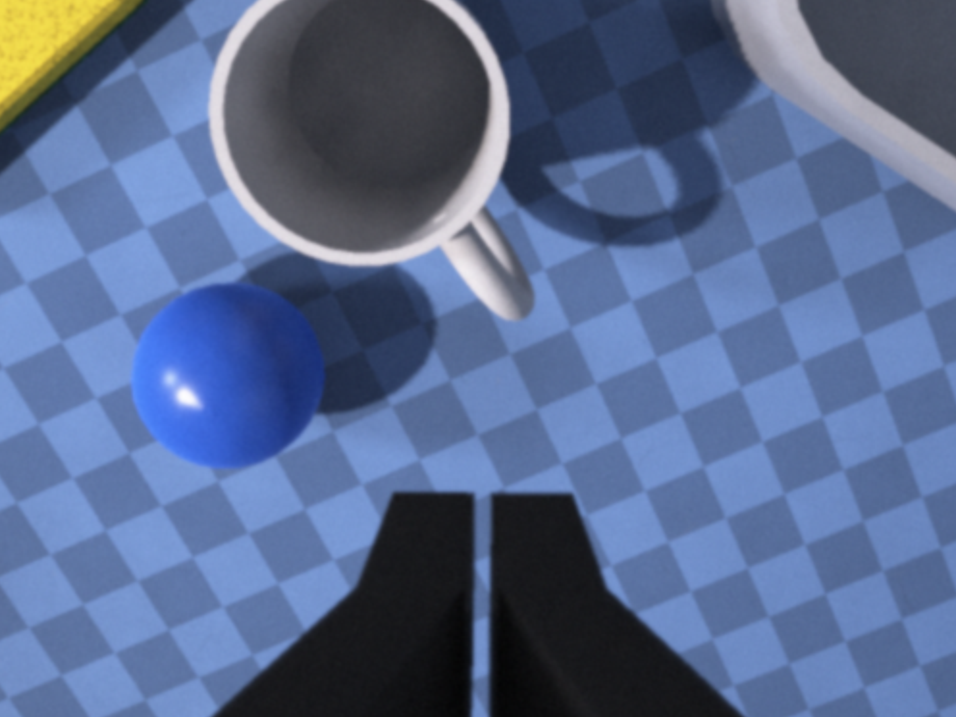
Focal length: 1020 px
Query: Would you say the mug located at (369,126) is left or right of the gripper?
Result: Left
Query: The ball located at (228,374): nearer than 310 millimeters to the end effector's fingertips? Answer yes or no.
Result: Yes
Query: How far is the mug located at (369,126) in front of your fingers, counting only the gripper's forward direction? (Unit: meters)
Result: ~0.201 meters
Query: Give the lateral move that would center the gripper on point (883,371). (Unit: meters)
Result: Right by 0.136 meters
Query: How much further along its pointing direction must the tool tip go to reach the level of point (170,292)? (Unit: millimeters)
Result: ~204 millimeters
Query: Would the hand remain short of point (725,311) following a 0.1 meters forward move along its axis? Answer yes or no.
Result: Yes
